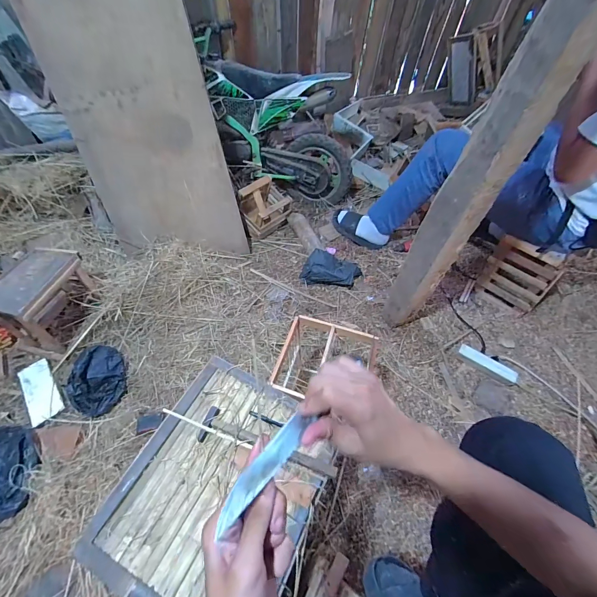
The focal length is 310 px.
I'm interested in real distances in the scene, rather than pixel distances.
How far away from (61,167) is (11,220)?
32.9 cm

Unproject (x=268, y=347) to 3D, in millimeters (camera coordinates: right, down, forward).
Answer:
(-109, 178, 1132)

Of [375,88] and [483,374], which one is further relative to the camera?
[375,88]

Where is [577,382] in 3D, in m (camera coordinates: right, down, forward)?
(0.901, 0.271, 1.001)

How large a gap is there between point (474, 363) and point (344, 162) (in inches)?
42.07

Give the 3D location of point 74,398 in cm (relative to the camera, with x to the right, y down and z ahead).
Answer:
(-72.4, 32.4, 100.2)

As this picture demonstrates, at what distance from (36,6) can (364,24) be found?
1.624m

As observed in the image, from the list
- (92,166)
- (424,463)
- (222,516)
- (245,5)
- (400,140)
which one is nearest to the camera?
(222,516)

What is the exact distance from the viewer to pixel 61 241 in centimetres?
130.4

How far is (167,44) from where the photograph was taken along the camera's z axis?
1.035 metres

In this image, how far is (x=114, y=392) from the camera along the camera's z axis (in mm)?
1029

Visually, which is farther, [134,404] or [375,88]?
[375,88]

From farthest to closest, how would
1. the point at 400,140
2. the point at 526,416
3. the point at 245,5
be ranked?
the point at 400,140
the point at 245,5
the point at 526,416

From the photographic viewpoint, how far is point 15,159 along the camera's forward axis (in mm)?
1416

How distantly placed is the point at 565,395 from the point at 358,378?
1.031 meters

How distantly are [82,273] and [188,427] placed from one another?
31.47 inches

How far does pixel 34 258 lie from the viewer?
1052 millimetres

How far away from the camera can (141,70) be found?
1053 millimetres

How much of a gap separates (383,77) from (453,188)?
189.8 cm

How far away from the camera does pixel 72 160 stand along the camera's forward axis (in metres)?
1.511

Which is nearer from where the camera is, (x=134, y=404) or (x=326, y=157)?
(x=134, y=404)

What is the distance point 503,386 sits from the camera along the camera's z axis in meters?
1.006

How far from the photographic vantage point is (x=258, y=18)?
157.6 cm
